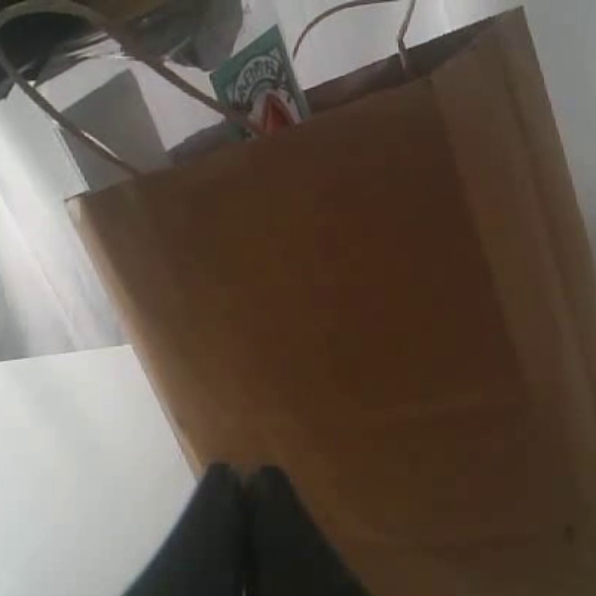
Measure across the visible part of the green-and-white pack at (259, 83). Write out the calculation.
Real span ≈ 3.2 cm
Edge pixels: (218, 99), (292, 71)
Apparent span = √((292 - 218)² + (99 - 71)²) = 79 px
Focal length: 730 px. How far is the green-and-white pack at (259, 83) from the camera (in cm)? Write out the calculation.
Distance = focal length · real span / apparent span = 730 · 3.2 / 79 = 29.6 cm
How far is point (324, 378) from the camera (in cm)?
31.8
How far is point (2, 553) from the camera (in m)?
0.648
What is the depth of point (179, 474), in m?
0.655
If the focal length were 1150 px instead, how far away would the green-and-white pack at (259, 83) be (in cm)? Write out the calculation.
Distance = focal length · real span / apparent span = 1150 · 3.2 / 79 = 46.6 cm
